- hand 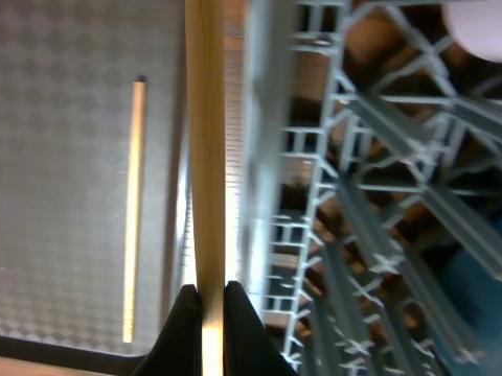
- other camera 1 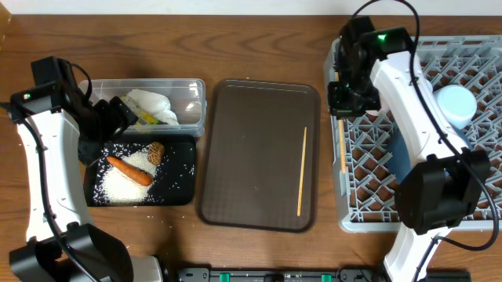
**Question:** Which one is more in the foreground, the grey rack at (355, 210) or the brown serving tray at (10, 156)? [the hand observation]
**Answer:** The grey rack

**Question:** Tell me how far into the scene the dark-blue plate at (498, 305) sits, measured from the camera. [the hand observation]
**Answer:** 182 mm

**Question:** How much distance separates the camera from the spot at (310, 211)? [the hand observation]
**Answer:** 230 mm

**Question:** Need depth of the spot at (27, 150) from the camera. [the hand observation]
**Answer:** 224 mm

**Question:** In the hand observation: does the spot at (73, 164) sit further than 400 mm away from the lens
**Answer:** No

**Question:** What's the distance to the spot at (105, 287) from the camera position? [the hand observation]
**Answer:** 283 mm

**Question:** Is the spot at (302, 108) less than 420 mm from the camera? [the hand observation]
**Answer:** Yes

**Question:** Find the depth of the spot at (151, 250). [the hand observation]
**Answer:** 262 mm

